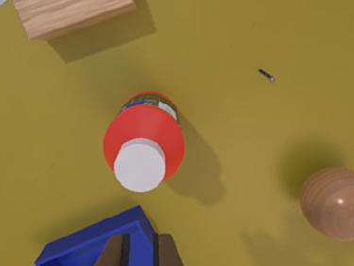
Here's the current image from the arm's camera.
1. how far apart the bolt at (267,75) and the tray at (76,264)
288 mm
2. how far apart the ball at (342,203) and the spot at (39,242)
307 mm
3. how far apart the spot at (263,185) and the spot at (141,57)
181 mm
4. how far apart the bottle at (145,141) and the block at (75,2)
132 mm
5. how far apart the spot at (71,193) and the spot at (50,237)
63 mm
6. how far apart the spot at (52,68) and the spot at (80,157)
91 mm
